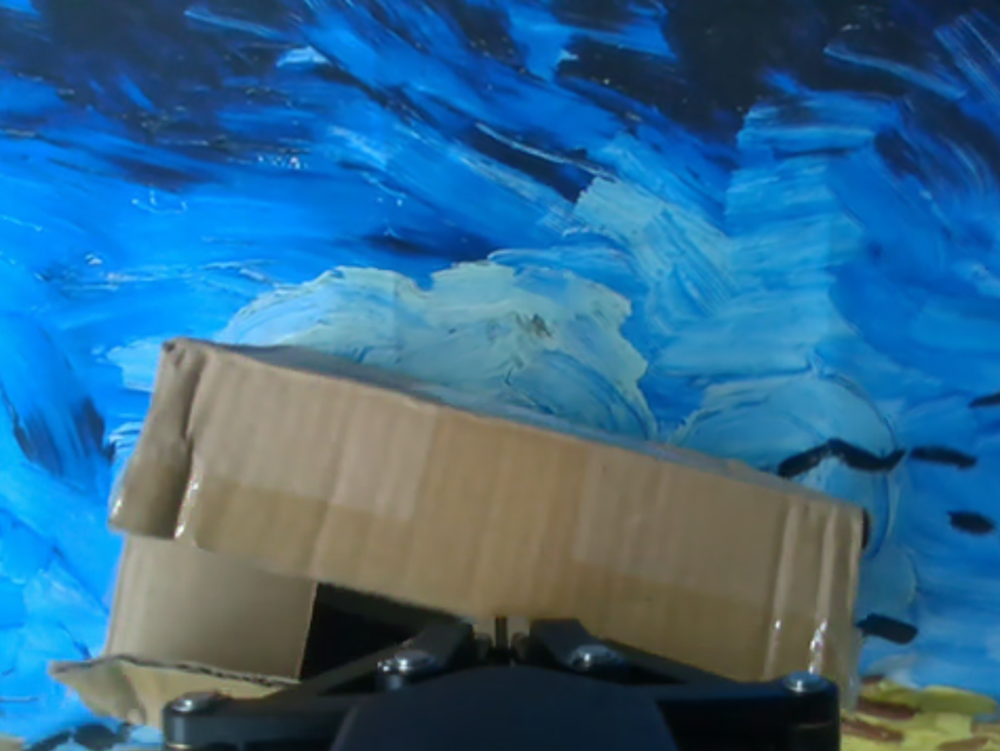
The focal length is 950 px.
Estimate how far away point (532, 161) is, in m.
0.413
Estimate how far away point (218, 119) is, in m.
0.412
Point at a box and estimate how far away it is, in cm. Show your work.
Location: (323, 471)
Edge pixels: (116, 499), (859, 548)
Apparent size = √((859 - 116)² + (548 - 499)²) = 745 px
Actual size ≈ 20.1 cm
Distance from the camera = focal length × actual size / apparent size = 950 × 20.1 / 745 = 25.6 cm
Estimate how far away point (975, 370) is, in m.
0.415
